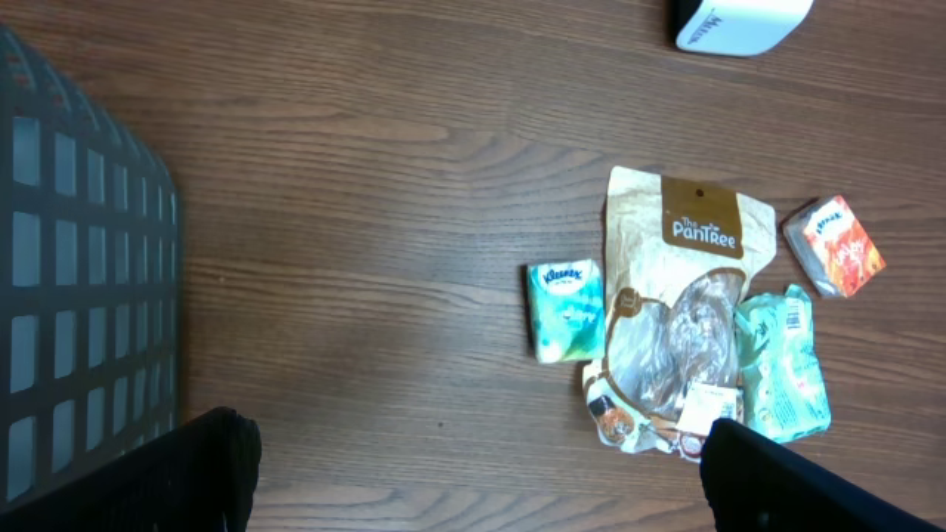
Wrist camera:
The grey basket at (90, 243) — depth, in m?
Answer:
0.203 m
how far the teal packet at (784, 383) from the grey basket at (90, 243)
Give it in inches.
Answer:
18.5 in
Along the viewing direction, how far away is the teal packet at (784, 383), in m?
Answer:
0.392 m
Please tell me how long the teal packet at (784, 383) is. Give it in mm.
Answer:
119 mm
